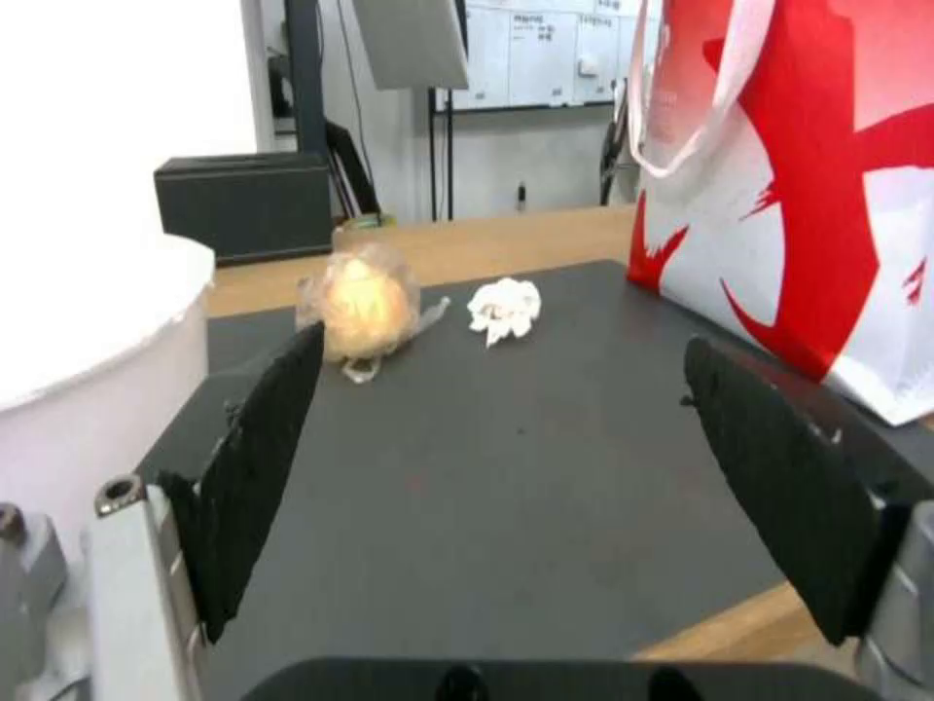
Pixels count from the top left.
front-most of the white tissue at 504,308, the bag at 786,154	The bag
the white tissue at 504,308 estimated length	0.064 m
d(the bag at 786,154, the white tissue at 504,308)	0.219 m
